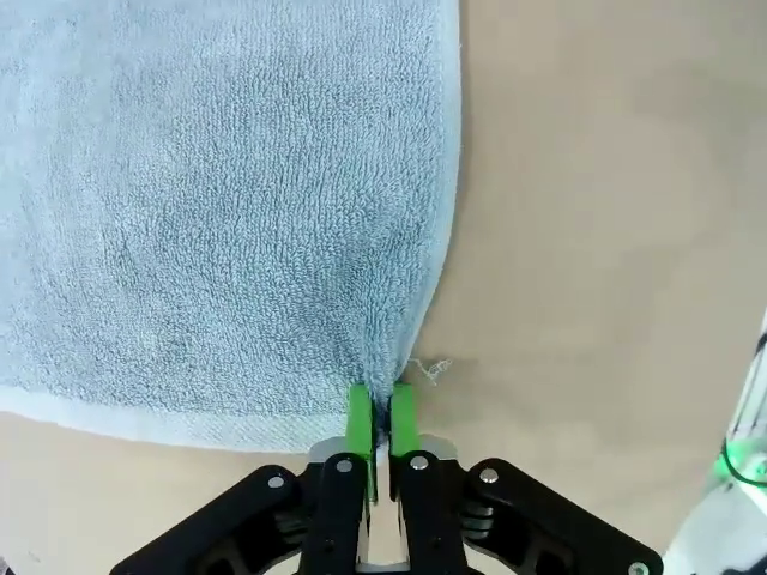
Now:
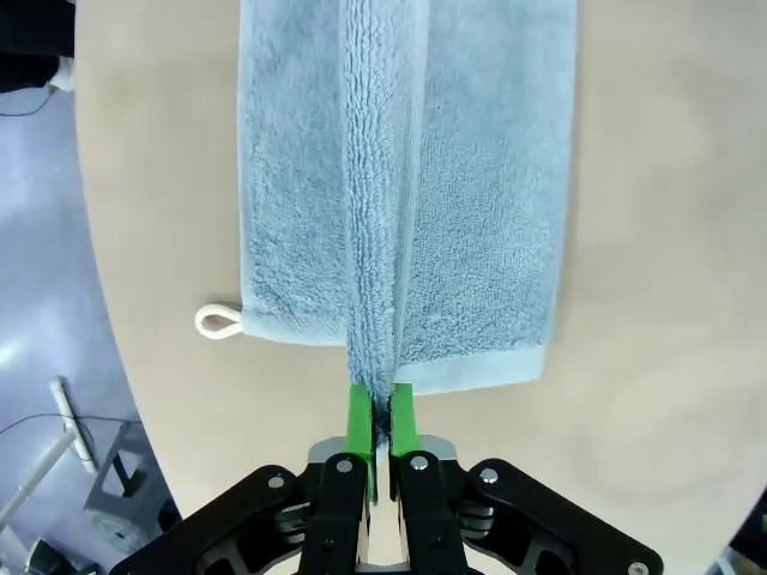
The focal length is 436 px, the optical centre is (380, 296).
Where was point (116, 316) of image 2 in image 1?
out of view
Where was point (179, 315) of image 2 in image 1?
out of view
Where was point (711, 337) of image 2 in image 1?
hidden
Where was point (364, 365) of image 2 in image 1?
moved
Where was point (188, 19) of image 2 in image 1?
out of view
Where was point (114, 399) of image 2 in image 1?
hidden
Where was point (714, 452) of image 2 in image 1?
out of view
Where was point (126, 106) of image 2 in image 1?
out of view
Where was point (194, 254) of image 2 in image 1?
out of view
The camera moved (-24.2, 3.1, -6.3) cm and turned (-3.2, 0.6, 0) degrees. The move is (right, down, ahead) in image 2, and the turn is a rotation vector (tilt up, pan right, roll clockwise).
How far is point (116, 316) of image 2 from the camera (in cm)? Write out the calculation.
Same point in image 1: out of view, so can't triangulate
Estimated depth ≈ 25.4 cm
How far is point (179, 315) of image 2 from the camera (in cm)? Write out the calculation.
Same point in image 1: out of view, so can't triangulate
Estimated depth ≈ 25.0 cm
